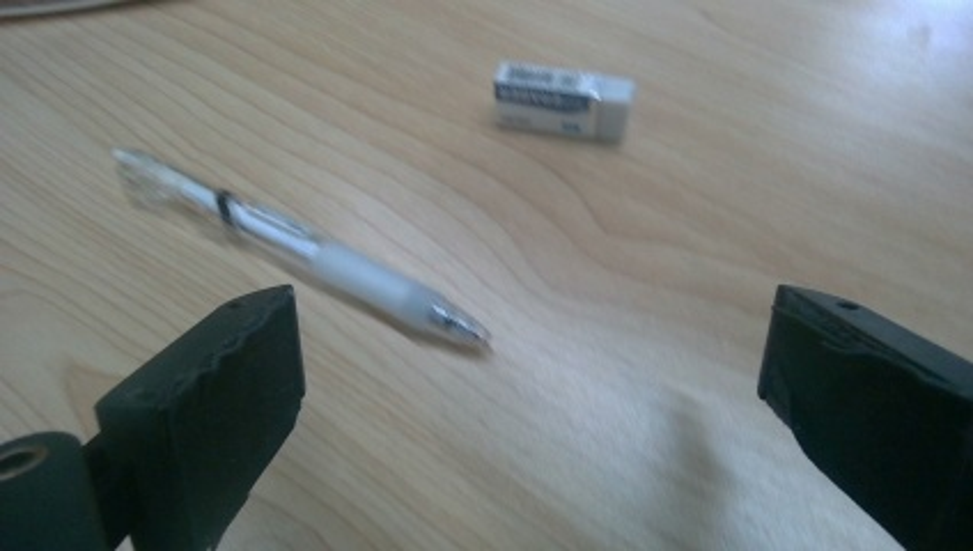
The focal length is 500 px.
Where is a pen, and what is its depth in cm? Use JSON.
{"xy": [338, 267], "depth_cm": 13.8}
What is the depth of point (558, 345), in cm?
13.2
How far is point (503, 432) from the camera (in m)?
0.12
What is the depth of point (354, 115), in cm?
18.0
